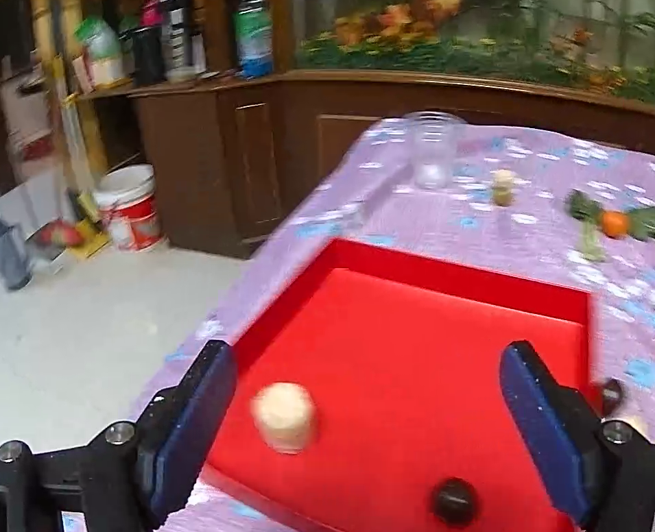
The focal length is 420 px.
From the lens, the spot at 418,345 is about 30.5 centimetres away.
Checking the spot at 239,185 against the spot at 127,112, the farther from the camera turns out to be the spot at 127,112.
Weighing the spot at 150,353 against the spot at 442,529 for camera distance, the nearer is the spot at 442,529.
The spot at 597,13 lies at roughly 98.5 centimetres from the camera.
